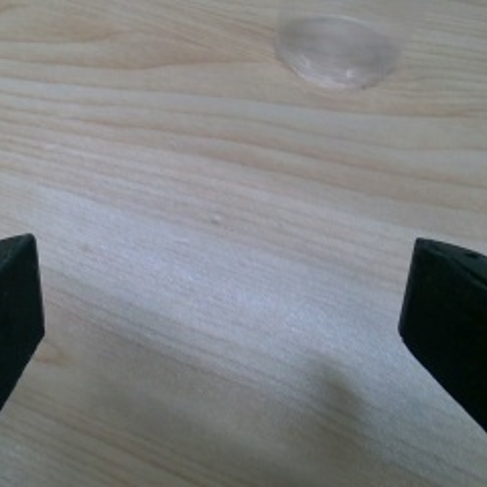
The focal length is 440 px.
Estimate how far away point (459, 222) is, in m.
0.139
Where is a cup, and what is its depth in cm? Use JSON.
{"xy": [341, 37], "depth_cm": 15.4}
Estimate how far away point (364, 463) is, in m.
0.105
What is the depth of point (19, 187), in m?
0.146
